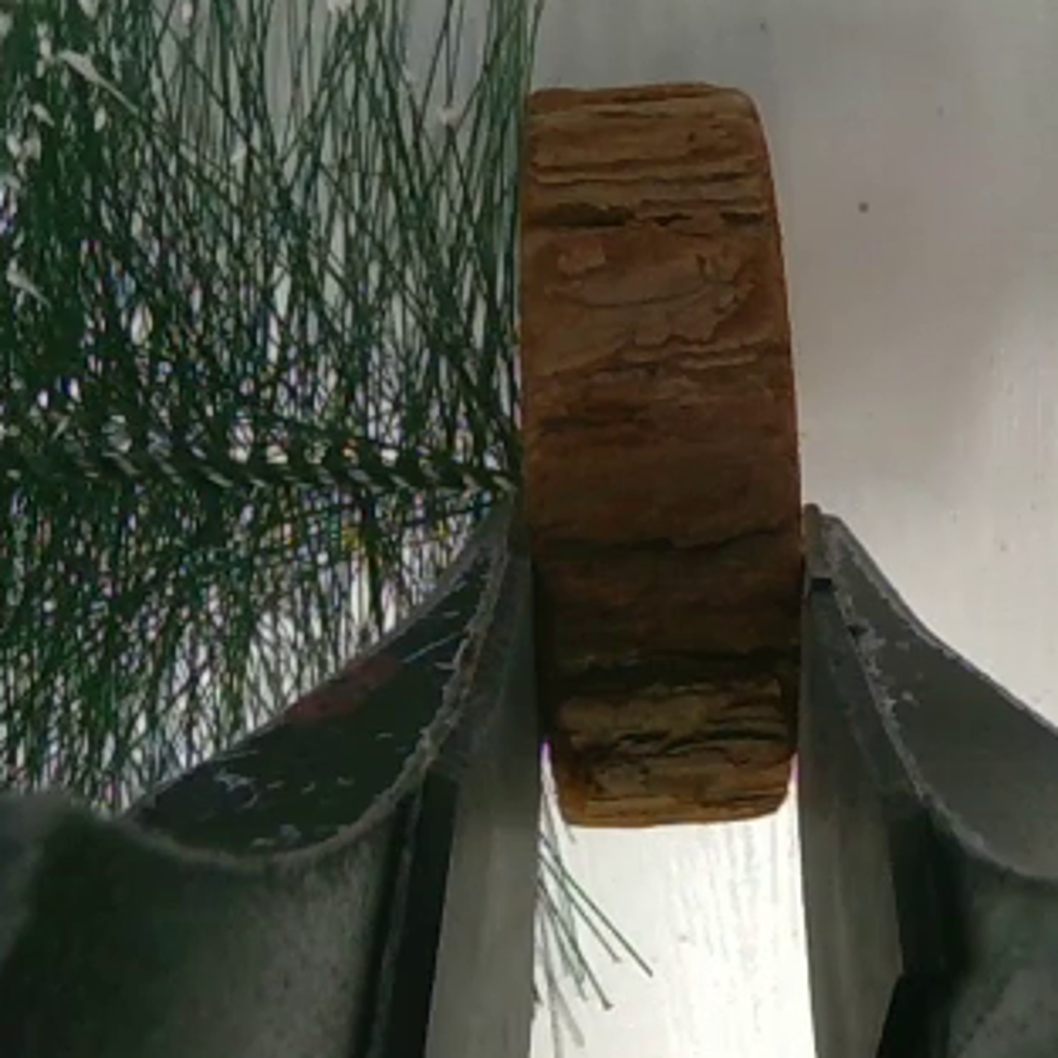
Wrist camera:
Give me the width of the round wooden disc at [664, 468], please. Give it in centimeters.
about 2.5 cm
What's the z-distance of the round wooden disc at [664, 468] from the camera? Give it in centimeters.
about 12.3 cm
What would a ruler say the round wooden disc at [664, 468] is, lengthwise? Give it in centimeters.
about 7.7 cm
